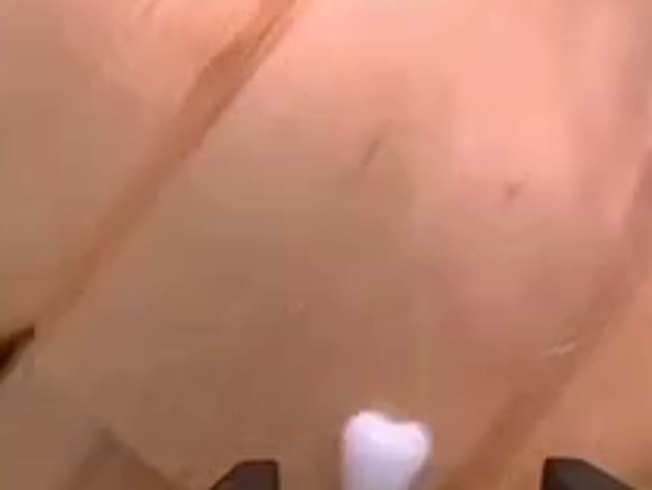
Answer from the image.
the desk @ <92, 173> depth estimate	0.109m
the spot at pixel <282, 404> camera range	0.109m
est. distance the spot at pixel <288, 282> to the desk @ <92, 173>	0.024m
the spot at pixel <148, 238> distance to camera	0.109m
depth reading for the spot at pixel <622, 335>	0.109m
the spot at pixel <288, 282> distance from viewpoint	0.109m
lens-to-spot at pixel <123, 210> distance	0.109m
